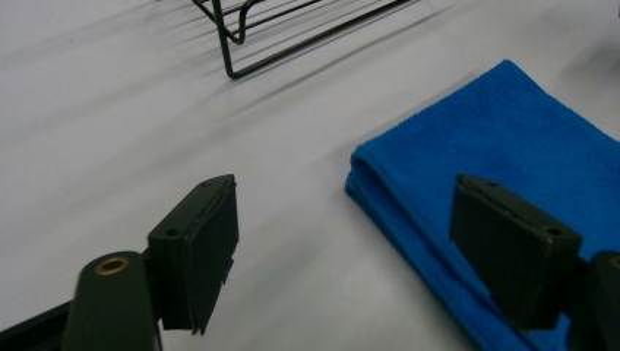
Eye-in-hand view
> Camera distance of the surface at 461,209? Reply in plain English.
I'd say 9.3 cm.
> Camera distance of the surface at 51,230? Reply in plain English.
I'd say 14.4 cm.
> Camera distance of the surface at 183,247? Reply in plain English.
I'd say 6.6 cm.
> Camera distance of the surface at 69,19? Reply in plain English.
I'd say 21.8 cm.
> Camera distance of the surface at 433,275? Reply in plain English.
I'd say 14.3 cm.
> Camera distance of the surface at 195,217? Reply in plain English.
I'd say 7.4 cm.
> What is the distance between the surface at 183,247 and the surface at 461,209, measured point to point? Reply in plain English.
That's roughly 7.6 cm.
